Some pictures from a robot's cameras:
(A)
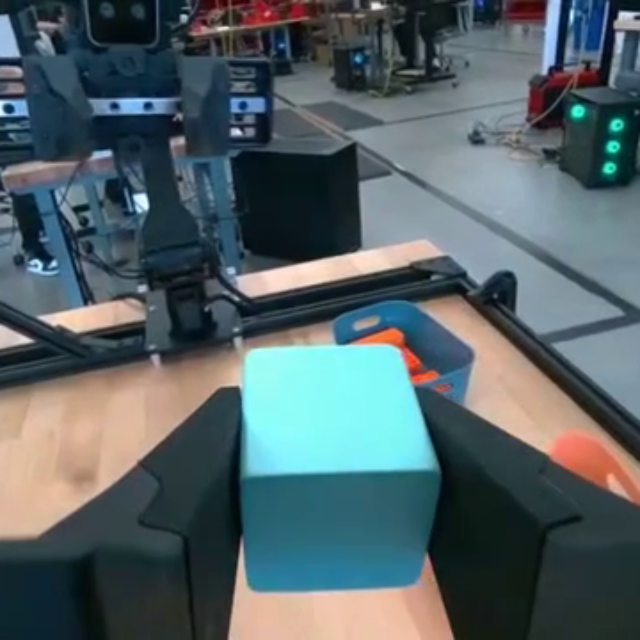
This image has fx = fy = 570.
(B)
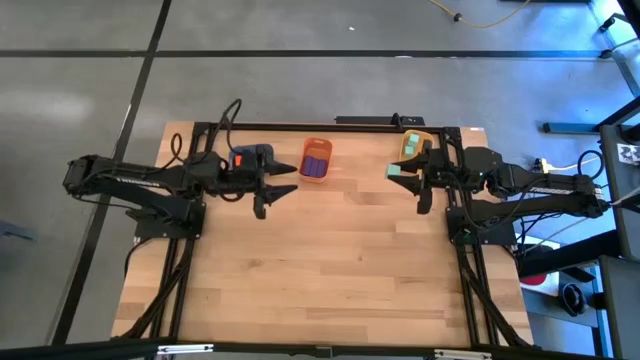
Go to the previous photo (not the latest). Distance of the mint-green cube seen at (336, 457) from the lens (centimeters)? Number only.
8.4

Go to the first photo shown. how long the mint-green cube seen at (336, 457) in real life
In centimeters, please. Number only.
4.1

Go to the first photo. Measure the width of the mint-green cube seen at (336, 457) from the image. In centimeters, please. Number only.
2.9

